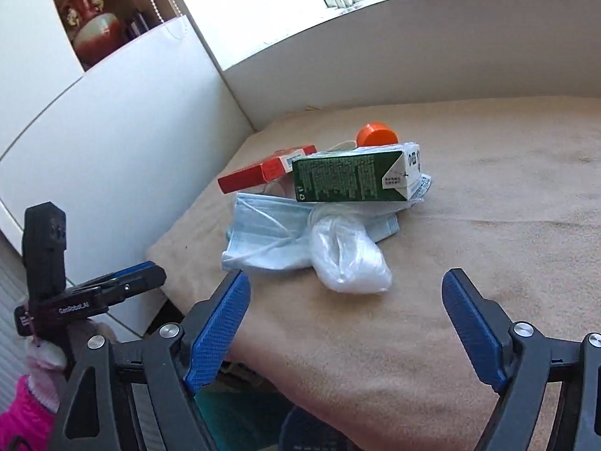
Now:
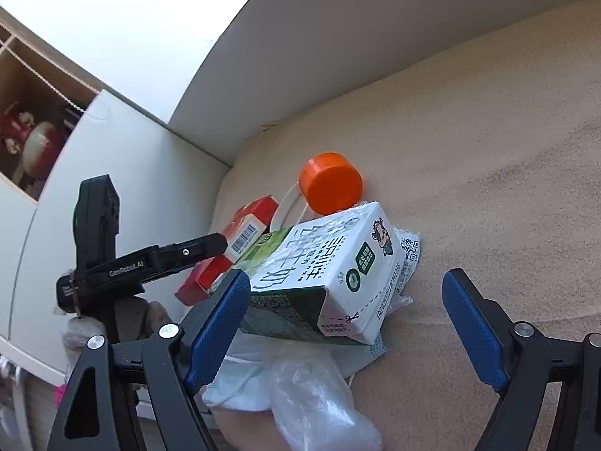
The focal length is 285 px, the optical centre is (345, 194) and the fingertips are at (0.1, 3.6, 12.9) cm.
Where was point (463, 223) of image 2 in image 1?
[458, 177]
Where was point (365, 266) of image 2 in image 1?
[402, 171]
